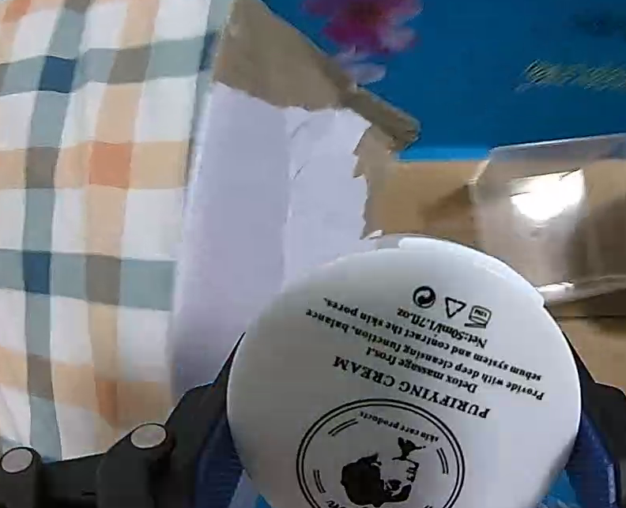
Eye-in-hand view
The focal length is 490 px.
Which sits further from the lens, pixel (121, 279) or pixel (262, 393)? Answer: I think pixel (121, 279).
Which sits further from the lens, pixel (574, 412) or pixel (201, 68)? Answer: I think pixel (201, 68).
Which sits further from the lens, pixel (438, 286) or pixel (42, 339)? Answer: I think pixel (42, 339).
